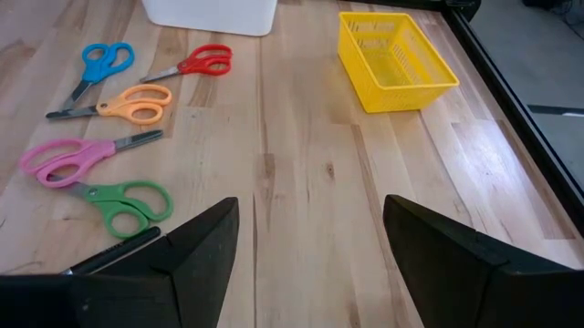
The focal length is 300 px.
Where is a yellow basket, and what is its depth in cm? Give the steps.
Pixel: (398, 69)
Opposite edges: (349, 75), (427, 39)
Size in the image = √((427 - 349)² + (75 - 39)²) = 86 px
Actual size ≈ 11.9 cm
Depth = focal length · actual size / size in the image = 300 · 11.9 / 86 = 41.5 cm
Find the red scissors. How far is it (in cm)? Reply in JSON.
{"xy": [203, 64], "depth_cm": 38.5}
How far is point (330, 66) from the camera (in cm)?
42.7
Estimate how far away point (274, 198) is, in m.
0.299
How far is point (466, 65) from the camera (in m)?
0.481
